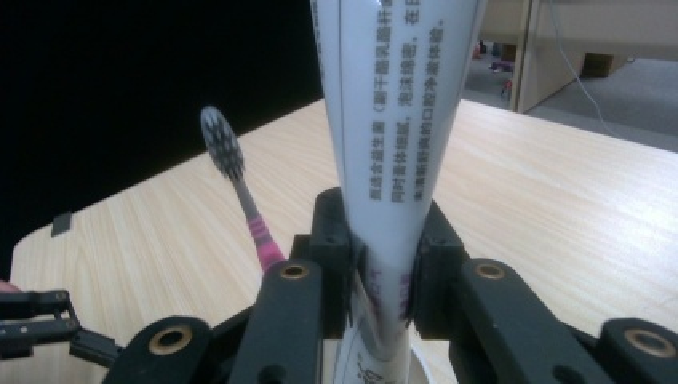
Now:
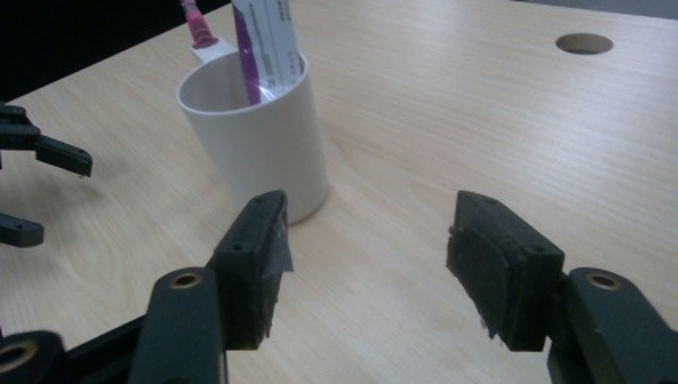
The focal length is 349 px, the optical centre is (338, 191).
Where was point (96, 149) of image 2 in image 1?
[142, 308]
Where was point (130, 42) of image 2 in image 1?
[200, 142]
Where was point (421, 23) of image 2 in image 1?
[527, 167]
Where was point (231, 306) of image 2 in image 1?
on the gripper
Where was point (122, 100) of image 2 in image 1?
[180, 232]
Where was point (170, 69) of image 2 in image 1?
[234, 194]
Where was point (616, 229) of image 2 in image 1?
out of view
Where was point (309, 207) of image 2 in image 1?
out of view
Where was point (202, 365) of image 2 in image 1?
on the gripper
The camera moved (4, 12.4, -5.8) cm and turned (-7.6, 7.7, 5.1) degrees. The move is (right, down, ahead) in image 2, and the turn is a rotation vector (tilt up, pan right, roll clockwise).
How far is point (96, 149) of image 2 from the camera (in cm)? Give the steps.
Match in image 1: (142, 308)
Lens distortion: small
Corrected for the turn = (142, 308) rotated by (7.6, -7.7, -5.1) degrees = (95, 286)
Shift in y = 286 - 149 = 137 px
Pixels from centre = 286 - 191 = 95 px
Depth = (focal length * move down - pixels from centre * move ahead) / shift = (349 * 12.4 - 95 * (-5.8)) / 137 = (4327.6 - (-551)) / 137 = 4878.6 / 137 = 35.6 cm
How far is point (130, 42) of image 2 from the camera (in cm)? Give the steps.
Match in image 1: (200, 142)
Lens distortion: small
Corrected for the turn = (200, 142) rotated by (7.6, -7.7, -5.1) degrees = (131, 105)
Shift in y = 105 - 42 = 63 px
Pixels from centre = 105 - 191 = -86 px
Depth = (focal length * move down - pixels from centre * move ahead) / shift = (349 * 12.4 - (-86) * (-5.8)) / 63 = (4327.6 - 498.8) / 63 = 3828.8 / 63 = 60.8 cm
